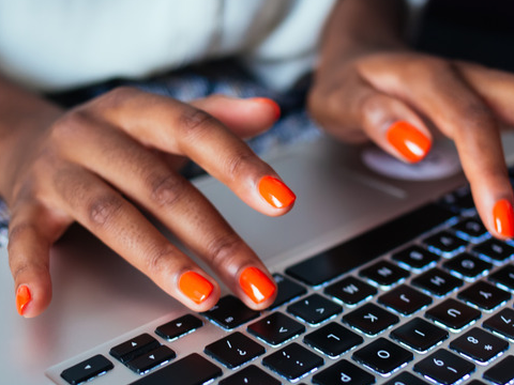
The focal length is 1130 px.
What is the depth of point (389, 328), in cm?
55.6
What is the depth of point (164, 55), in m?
0.81
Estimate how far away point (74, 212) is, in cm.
61.0
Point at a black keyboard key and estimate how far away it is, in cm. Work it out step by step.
Position in the image: (368, 246)
Opposite edges: (296, 278), (448, 210)
Span in the image = √((448 − 296)² + (278 − 210)²) = 167 px
True span ≈ 9.3 cm
Distance from the camera = focal length × true span ÷ span in the image = 1130 × 9.3 ÷ 167 = 62.9 cm
